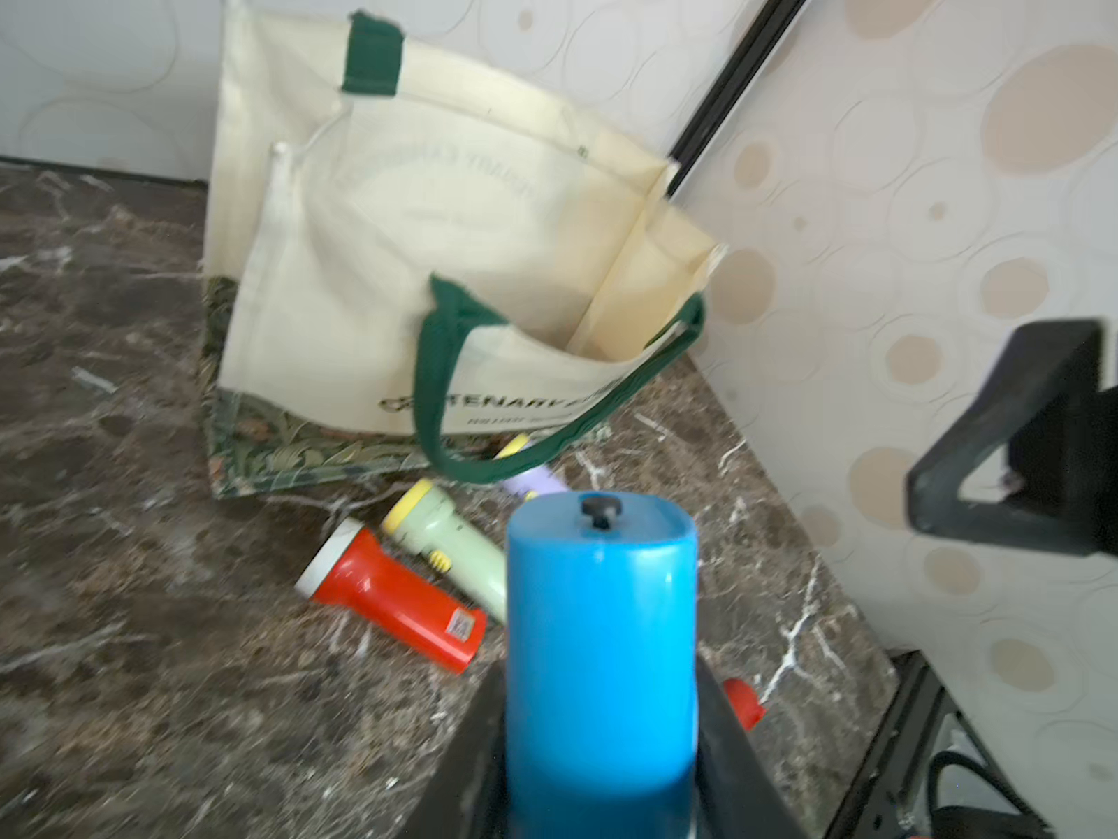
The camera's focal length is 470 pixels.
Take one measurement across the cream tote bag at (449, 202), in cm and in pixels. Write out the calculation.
Real size ≈ 25.7 cm
Edges: (361, 432), (500, 72)
Size in pixels = √((500 − 361)² + (432 − 72)²) = 386 px
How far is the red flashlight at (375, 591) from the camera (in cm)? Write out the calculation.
Real size ≈ 11.4 cm
Edges: (319, 550), (470, 659)
Size in pixels = √((470 − 319)² + (659 − 550)²) = 186 px
Depth = focal length × real size / size in pixels = 470 × 11.4 / 186 = 28.8 cm
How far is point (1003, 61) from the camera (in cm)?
47.7
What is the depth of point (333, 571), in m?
0.280
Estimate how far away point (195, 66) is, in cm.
38.9
